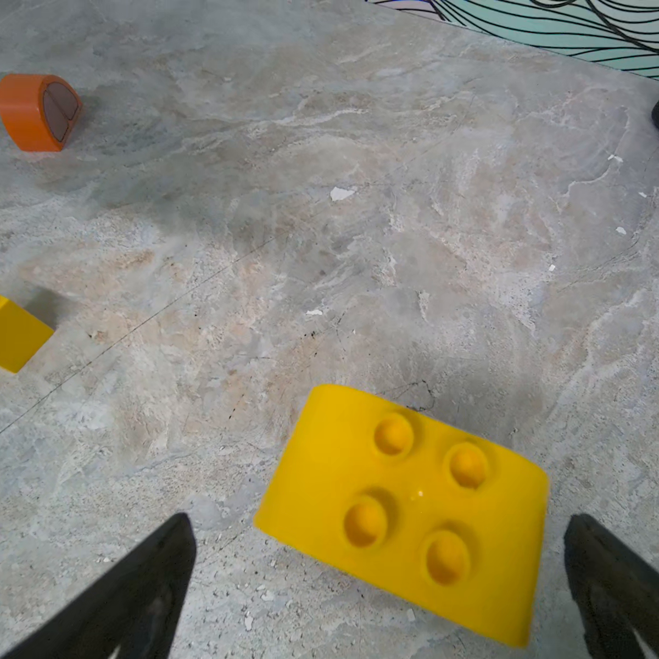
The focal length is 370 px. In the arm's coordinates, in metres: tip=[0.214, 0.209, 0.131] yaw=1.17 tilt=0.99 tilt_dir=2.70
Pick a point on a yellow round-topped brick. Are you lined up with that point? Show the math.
Yellow round-topped brick: at (403, 514)
Spot straight below the gripper: (378, 537)
Offset right in the picture ≈ 0.003 m
Offset up in the picture ≈ 0.002 m
Picture right, in the arm's axes = (cos(yaw), sin(yaw)) = (cos(1.17), sin(1.17)) = (0.390, 0.921)
Picture up, in the arm's axes = (-sin(yaw), cos(yaw)) = (-0.921, 0.390)
Move = offset right * picture right + offset up * picture up = 0.003 * (0.390, 0.921) + 0.002 * (-0.921, 0.390) = (-0.001, 0.004) m
Goal = tip + move = (0.214, 0.209) + (-0.001, 0.004) = (0.213, 0.213) m
Distance to move = sqrt((-0.001)^2 + 0.004^2) = 0.004 m
Lined up (within 0.02 m)? 0.004 < 0.02, so yes
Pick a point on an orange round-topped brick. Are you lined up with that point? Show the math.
Orange round-topped brick: at (37, 112)
Spot straight below the gripper: (378, 537)
Offset right in the picture ≈ -0.275 m
Offset up in the picture ≈ 0.286 m
Picture right, in the arm's axes = (cos(yaw), sin(yaw)) = (cos(1.17), sin(1.17)) = (0.390, 0.921)
Picture up, in the arm's axes = (-sin(yaw), cos(yaw)) = (-0.921, 0.390)
Move = offset right * picture right + offset up * picture up = -0.275 * (0.390, 0.921) + 0.286 * (-0.921, 0.390) = (-0.371, -0.142) m
Goal = tip + move = (0.214, 0.209) + (-0.371, -0.142) = (-0.157, 0.067) m
Distance to move = sqrt((-0.371)^2 + (-0.142)^2) = 0.397 m
Lined up (within 0.02 m)? 0.397 >= 0.02, so no
